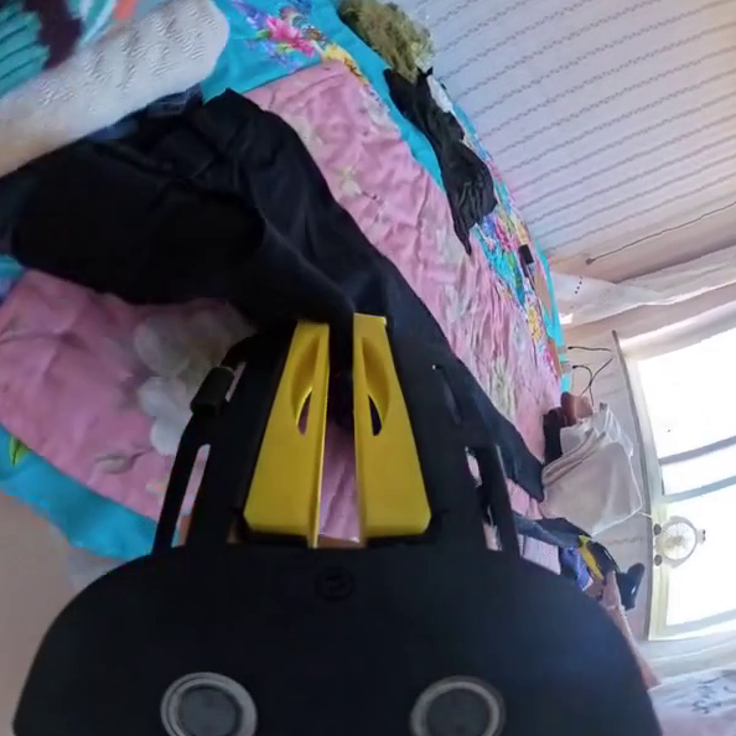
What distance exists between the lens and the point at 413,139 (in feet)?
3.241

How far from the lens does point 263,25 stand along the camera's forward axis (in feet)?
1.690

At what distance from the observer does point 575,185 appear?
211.6cm

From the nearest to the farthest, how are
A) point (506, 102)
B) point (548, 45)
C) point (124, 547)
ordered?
point (124, 547) → point (548, 45) → point (506, 102)

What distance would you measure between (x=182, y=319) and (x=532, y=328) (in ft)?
5.319

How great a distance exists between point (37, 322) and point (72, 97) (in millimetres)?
190

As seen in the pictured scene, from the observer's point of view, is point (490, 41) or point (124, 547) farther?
point (490, 41)

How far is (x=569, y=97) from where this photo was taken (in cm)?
159.3

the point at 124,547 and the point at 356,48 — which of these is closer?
the point at 124,547

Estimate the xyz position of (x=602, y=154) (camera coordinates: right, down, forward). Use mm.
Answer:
(1702, -1419, 1840)

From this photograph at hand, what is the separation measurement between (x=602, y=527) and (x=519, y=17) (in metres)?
2.628

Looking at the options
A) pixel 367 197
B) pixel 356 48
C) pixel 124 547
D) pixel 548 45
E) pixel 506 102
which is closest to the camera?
pixel 124 547

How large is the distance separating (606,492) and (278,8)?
184.0cm

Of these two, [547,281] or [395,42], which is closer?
[395,42]

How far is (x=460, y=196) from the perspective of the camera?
1142 millimetres

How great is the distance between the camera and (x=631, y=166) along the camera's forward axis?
182.6 centimetres

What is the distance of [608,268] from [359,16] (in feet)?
9.306

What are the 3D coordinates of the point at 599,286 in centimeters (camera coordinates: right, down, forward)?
(198.4, -61.5, 256.9)

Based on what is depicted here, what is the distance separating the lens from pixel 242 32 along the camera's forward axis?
46.5cm

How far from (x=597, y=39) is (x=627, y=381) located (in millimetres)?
2491

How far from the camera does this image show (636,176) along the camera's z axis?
6.146 ft

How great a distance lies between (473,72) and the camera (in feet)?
5.420

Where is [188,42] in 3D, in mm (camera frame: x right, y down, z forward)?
(-175, -308, 212)
